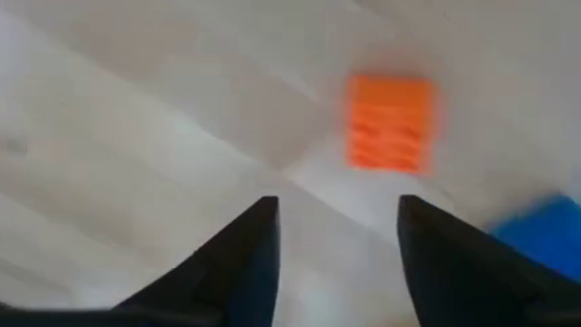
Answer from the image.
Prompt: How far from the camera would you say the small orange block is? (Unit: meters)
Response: approx. 0.159 metres

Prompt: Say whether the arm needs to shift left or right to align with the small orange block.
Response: right

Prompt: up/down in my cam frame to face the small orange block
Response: up

